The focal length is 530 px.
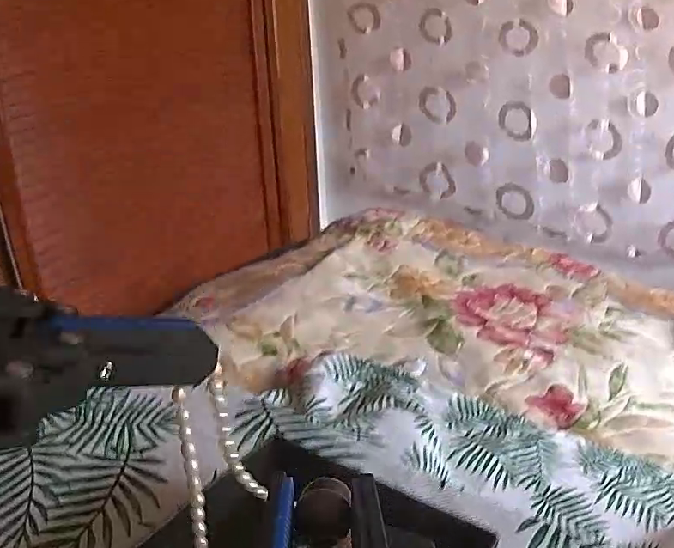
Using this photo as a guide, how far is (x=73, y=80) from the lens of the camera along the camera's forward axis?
841 mm

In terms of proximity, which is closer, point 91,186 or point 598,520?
point 598,520

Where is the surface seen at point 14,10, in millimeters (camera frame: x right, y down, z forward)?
(-530, -473, 695)

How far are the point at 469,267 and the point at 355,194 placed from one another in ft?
3.869

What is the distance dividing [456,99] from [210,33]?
3.744ft

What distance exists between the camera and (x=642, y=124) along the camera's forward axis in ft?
5.196

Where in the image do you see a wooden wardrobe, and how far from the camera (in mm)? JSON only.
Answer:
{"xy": [68, 39], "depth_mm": 805}

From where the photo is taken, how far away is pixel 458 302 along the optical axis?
109.2cm

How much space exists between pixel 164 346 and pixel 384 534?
9.3cm

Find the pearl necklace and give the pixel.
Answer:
(193, 471)

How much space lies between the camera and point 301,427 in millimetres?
348

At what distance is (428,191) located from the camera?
216.5cm

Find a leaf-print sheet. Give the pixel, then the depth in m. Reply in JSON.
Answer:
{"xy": [626, 520], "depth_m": 0.525}

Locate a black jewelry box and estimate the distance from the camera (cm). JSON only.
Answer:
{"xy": [467, 538], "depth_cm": 19.6}

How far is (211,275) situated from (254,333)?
0.389 meters

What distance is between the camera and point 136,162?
101.3 centimetres

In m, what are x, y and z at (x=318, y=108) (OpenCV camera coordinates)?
(-0.076, -0.745, 2.296)

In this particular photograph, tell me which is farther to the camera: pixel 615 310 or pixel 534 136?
pixel 534 136

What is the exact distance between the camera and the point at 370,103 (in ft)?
7.079

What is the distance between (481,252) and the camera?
4.294 feet

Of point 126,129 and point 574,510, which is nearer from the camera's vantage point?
point 574,510
